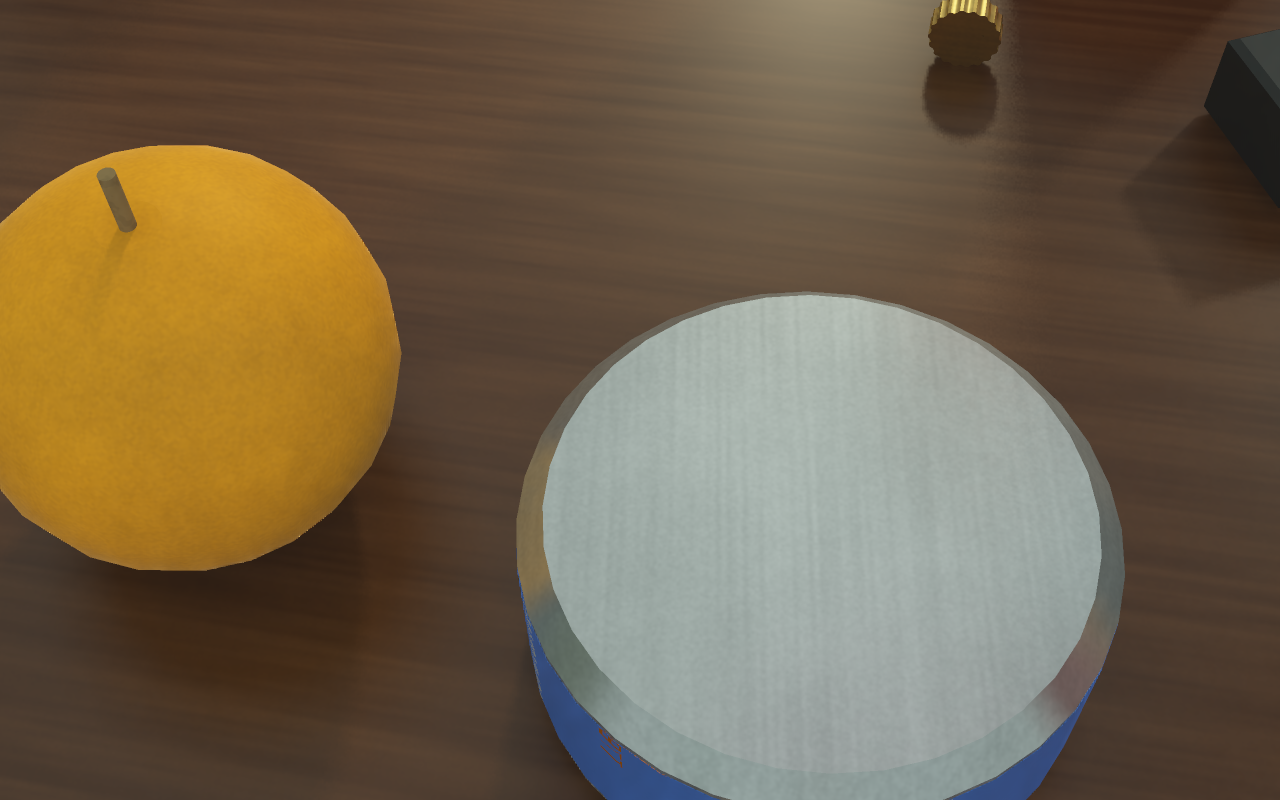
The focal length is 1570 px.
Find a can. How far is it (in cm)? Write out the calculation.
Location: (815, 560)
Endpoints: (517, 545), (1122, 545)
Apparent span = 1122 - 517 = 605 px
True span ≈ 8.4 cm
Depth = focal length * true span / apparent span = 1570 * 8.4 / 605 = 21.8 cm
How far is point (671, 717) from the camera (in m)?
0.20
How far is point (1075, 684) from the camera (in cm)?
20.4
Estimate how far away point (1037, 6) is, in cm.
32.9
